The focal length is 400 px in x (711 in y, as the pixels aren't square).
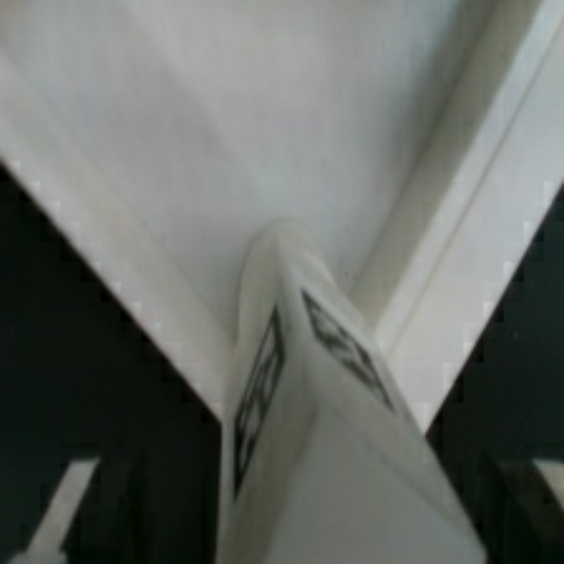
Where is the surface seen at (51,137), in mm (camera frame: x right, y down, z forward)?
(-69, -23, 117)

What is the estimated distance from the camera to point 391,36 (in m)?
0.14

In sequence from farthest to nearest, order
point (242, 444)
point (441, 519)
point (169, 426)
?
point (169, 426)
point (242, 444)
point (441, 519)

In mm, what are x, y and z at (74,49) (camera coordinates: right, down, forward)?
(-66, -40, 125)

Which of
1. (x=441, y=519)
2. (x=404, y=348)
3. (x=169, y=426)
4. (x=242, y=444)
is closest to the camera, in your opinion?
(x=441, y=519)

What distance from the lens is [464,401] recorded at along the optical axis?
0.537 ft

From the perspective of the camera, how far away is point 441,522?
57 mm

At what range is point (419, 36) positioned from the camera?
0.450 feet

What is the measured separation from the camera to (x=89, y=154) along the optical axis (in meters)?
0.13

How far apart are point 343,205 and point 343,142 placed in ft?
0.04

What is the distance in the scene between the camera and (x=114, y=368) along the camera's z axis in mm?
144

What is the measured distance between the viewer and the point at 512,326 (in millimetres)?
161

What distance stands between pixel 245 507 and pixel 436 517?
0.03 metres

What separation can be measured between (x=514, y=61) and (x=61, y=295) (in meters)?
0.15

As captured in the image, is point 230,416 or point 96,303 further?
point 96,303

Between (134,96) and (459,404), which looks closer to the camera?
(134,96)

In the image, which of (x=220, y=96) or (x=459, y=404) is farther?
(x=459, y=404)

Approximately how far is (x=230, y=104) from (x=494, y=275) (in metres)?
0.09

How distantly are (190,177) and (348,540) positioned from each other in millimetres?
98

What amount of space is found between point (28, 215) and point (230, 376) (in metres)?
0.08

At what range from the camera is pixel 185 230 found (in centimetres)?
13.8

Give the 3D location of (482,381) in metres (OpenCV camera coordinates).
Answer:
(0.080, 0.024, 0.163)

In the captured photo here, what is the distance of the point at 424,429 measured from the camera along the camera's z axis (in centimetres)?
13.2
